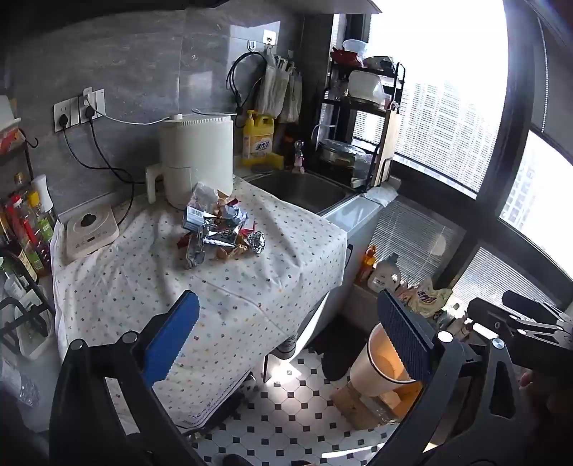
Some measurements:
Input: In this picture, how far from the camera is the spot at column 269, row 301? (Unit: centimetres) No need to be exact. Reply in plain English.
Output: That's 40 centimetres.
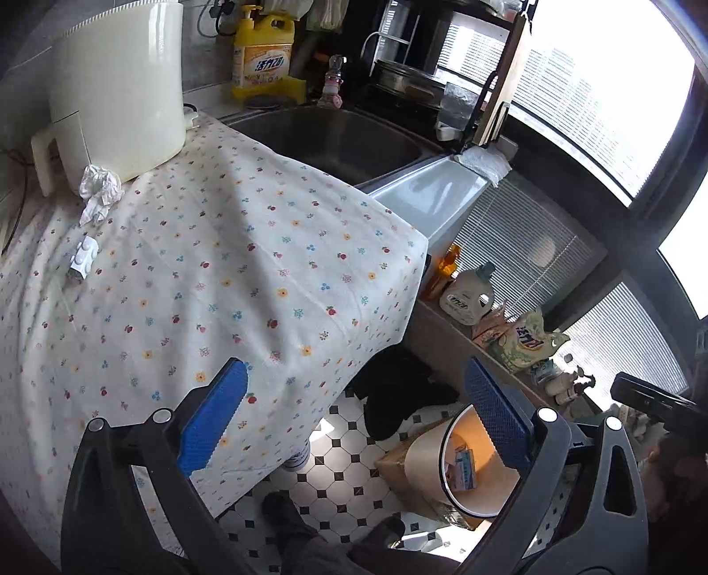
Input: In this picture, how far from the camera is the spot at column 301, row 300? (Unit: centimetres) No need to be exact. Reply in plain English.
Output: That's 21 centimetres.
